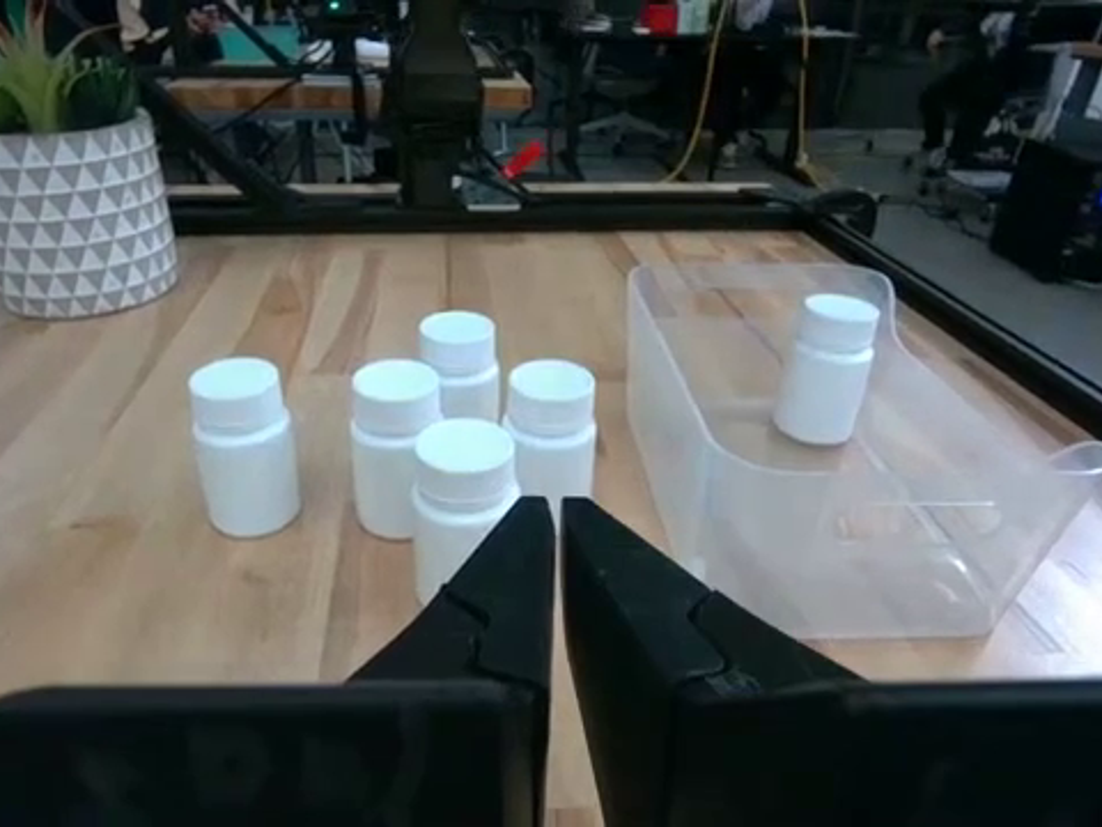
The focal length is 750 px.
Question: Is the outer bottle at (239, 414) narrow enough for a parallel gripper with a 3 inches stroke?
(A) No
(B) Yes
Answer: B

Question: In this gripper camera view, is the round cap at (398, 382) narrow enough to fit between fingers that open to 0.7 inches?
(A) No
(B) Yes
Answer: A

